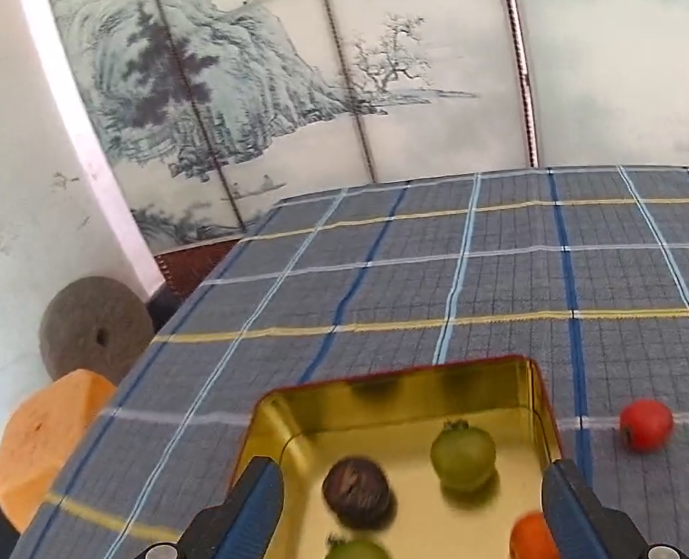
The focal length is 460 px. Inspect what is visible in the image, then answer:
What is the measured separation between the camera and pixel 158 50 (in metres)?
1.222

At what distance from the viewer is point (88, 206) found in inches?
62.00

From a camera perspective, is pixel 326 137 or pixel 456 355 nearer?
pixel 456 355

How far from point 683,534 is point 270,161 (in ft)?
4.446

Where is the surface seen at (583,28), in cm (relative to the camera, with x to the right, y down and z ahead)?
(43.7, -51.5, 70.6)

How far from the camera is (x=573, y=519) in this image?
7.9cm

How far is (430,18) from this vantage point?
34.71 inches

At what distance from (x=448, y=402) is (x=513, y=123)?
0.807m

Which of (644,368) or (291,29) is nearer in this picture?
(644,368)

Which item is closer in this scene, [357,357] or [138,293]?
[357,357]

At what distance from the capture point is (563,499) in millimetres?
87

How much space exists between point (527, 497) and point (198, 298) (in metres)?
0.446

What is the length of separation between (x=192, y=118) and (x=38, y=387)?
103.7 centimetres

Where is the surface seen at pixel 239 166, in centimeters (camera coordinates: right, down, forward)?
(-33.7, -36.4, 139.8)

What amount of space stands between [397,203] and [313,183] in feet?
2.556

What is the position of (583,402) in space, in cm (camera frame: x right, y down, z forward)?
(15.5, 7.8, 25.8)

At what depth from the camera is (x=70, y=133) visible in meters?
1.473

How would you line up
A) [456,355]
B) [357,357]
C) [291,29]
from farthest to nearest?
1. [291,29]
2. [357,357]
3. [456,355]

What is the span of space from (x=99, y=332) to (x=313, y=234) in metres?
1.224

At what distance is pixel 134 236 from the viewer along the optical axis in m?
1.706

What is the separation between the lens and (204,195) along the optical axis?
150.6 cm

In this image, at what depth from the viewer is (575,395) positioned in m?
0.265

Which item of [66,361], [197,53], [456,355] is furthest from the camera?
[66,361]
